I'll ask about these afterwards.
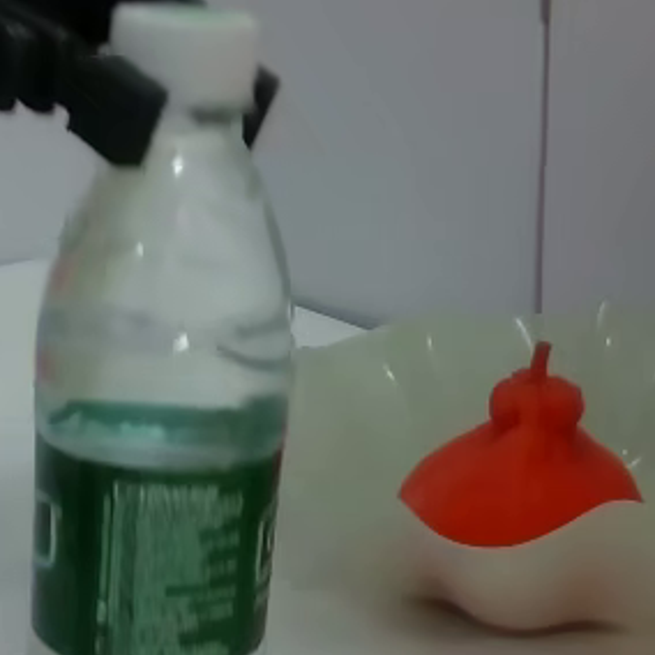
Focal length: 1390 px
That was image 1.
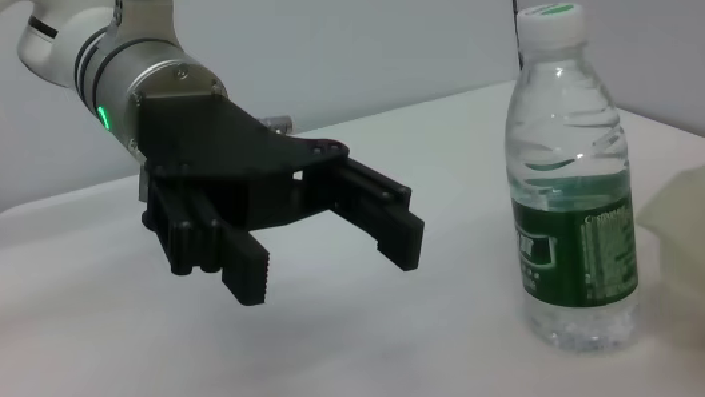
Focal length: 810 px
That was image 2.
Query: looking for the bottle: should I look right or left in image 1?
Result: left
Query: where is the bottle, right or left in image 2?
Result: right
